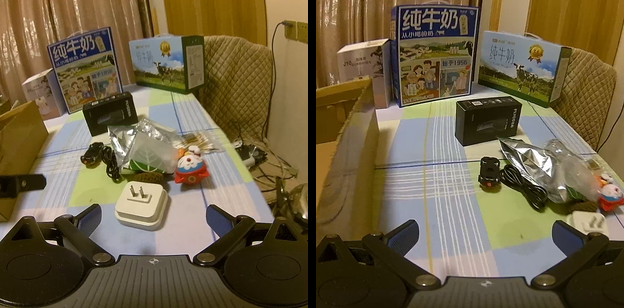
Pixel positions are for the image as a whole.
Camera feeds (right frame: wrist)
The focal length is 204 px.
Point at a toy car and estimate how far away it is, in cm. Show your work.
Location: (489, 173)
Endpoints: (479, 172), (500, 173)
Apparent size = sqrt((500 - 479)**2 + (173 - 172)**2) = 21 px
Real size ~ 3.2 cm
Distance from the camera = focal length * real size / apparent size = 204 * 3.2 / 21 = 31.1 cm
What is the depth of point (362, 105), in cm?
25.2
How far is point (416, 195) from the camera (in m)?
0.293
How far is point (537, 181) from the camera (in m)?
0.311
